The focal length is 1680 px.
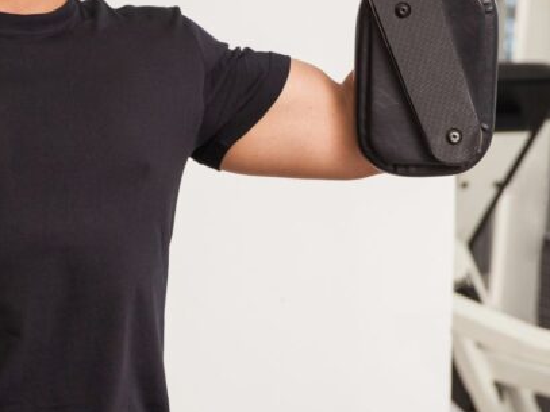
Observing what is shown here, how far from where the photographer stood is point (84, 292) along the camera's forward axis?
1582 mm

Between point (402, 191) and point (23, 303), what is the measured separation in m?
1.01

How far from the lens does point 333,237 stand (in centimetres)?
243

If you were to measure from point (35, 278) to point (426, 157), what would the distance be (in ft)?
1.32

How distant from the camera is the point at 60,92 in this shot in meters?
1.61

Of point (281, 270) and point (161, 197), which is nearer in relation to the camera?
point (161, 197)

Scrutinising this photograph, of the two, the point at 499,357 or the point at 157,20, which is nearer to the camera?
the point at 157,20

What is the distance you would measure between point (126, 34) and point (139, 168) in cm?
15

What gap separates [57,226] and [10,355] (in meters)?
0.13

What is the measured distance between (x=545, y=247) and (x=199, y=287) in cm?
211

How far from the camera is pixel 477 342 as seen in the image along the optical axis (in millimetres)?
3683

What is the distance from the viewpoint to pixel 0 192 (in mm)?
1560

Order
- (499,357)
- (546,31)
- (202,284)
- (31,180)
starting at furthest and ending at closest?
(546,31)
(499,357)
(202,284)
(31,180)

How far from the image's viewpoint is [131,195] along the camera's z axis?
1615 millimetres

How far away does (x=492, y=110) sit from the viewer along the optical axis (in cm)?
168

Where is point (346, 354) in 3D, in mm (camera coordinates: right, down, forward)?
(104, 217, 2464)

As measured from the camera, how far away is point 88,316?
1584mm

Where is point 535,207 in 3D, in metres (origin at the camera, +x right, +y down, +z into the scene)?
(0.66, 0.00, 4.32)

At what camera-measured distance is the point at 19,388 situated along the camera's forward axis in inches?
61.5

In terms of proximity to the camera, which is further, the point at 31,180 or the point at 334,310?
the point at 334,310

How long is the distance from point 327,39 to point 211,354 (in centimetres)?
48

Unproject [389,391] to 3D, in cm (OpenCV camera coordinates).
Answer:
(17, 27, 250)

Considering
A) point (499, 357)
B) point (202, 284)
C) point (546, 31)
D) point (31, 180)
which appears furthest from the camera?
point (546, 31)
